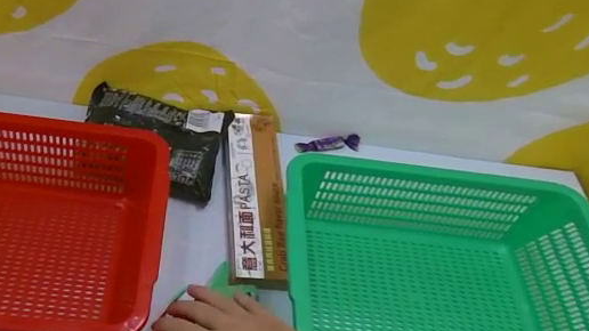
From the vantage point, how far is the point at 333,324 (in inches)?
23.26

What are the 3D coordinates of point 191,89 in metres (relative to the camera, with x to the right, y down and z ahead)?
(-0.143, -0.118, 0.727)

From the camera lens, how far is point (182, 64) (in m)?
0.703

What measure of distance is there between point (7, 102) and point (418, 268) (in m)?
0.599

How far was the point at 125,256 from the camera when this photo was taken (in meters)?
0.532

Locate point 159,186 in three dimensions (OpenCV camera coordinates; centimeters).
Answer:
(-13.7, 2.3, 52.8)

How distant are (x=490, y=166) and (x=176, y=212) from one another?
46.9cm

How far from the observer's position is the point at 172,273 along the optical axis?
0.585m

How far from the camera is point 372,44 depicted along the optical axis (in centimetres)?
67.5

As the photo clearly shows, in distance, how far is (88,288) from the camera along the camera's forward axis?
53.5 cm

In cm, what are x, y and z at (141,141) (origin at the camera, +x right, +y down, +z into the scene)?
(-16.4, -3.0, 55.5)

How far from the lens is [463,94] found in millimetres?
747

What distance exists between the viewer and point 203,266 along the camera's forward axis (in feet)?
1.968

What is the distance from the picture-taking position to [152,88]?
0.721 meters

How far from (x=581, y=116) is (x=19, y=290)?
0.739 meters

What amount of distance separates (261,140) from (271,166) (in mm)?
52
